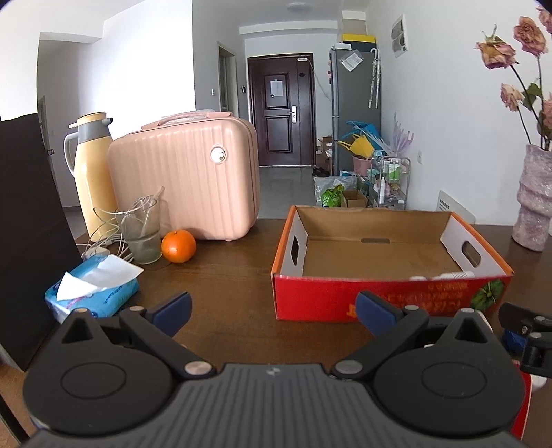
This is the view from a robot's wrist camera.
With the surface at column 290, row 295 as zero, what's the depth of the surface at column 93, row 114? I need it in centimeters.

16.4 centimetres

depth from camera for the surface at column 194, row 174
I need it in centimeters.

44.1 centimetres

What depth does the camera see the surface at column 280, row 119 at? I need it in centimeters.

437.2 centimetres

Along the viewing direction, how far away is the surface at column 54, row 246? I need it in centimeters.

31.4 centimetres

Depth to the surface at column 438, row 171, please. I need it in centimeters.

133.6 centimetres

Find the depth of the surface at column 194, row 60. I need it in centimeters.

220.3 centimetres

